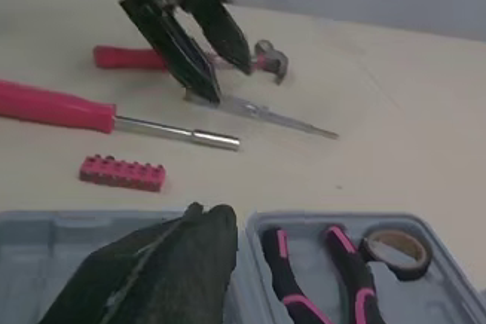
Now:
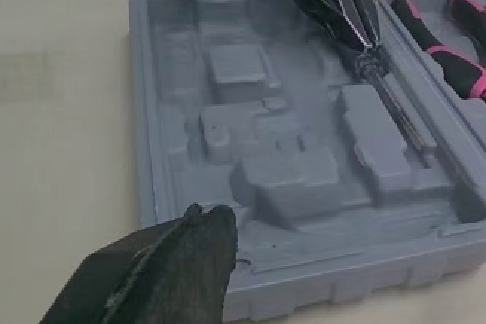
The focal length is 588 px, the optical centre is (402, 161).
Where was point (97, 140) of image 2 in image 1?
out of view
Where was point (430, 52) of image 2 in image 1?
[286, 303]
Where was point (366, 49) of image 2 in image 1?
hidden
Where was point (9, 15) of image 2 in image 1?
out of view
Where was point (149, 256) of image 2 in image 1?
on the gripper
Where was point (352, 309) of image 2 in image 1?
out of view
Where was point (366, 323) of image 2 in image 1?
out of view
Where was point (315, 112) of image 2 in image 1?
out of view
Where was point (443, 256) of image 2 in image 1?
out of view
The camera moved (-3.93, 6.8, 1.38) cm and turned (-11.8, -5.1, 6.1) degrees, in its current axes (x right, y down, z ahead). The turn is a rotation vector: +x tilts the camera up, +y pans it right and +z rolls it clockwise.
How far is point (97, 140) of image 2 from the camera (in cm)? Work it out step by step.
Match in image 1: out of view, so can't triangulate
Estimated depth: about 22.8 cm
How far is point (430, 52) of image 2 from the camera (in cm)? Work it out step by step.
Match in image 1: (286, 303)
Lens distortion: small
Without the rotation = (286, 303) rotated by (11.8, 5.1, -6.1) degrees = (351, 187)
Disparity in y = 187 - 52 = 135 px
Pixels from centre = 187 - 161 = 26 px
Depth = (focal length * move down - pixels from centre * move ahead) / disparity = (588 * 6.8 - 26 * 1.38) / 135 = (3998.4 - 35.88) / 135 = 3962.52 / 135 = 29.4 cm
